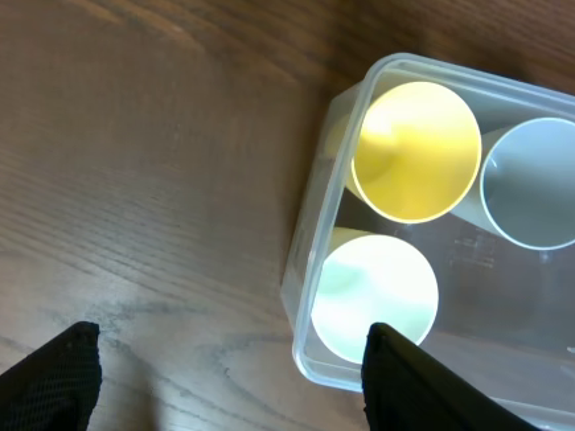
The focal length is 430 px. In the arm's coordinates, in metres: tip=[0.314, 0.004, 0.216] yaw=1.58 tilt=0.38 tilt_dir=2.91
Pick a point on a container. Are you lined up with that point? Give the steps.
Container: at (537, 333)
Where the gripper would land: (195, 211)
Error right in the image ≈ 0.284 m
Error up in the image ≈ -0.102 m
Image right, in the arm's axes = (cos(yaw), sin(yaw)) = (cos(1.58), sin(1.58)) = (-0.009, 1.000)
Image up, in the arm's axes = (-sin(yaw), cos(yaw)) = (-1.000, -0.009)
Move = error right × image right + error up × image up = 0.284 × (-0.009, 1.000) + (-0.102) × (-1.000, -0.009) = (0.099, 0.285) m
Target = tip + move = (0.314, 0.004) + (0.099, 0.285) = (0.413, 0.289) m
Length of the move = √(0.099² + 0.285²) = 0.302 m
Lined up (within 0.02 m)? 0.302 ≥ 0.02, so no
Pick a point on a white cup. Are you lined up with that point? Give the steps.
White cup: at (537, 198)
Where the gripper would land: (195, 211)
Error right in the image ≈ 0.230 m
Error up in the image ≈ 0.016 m
Image right, in the arm's axes = (cos(yaw), sin(yaw)) = (cos(1.58), sin(1.58)) = (-0.009, 1.000)
Image up, in the arm's axes = (-sin(yaw), cos(yaw)) = (-1.000, -0.009)
Move = error right × image right + error up × image up = 0.230 × (-0.009, 1.000) + 0.016 × (-1.000, -0.009) = (-0.018, 0.230) m
Target = tip + move = (0.314, 0.004) + (-0.018, 0.230) = (0.296, 0.234) m
Length of the move = √((-0.018)² + 0.230²) = 0.231 m
Lined up (within 0.02 m)? 0.231 ≥ 0.02, so no
